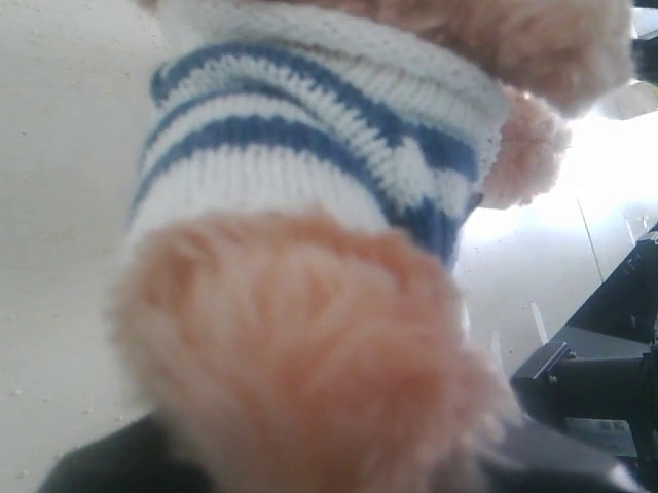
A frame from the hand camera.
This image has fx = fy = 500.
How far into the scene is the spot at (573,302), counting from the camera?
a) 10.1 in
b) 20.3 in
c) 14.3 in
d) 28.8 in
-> d
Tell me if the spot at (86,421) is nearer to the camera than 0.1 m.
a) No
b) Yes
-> a
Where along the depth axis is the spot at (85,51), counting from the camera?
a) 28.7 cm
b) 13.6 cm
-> a
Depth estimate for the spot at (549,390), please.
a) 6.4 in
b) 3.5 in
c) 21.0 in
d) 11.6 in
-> c
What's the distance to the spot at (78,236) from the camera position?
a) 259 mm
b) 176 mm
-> a
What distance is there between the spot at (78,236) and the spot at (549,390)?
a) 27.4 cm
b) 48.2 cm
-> b
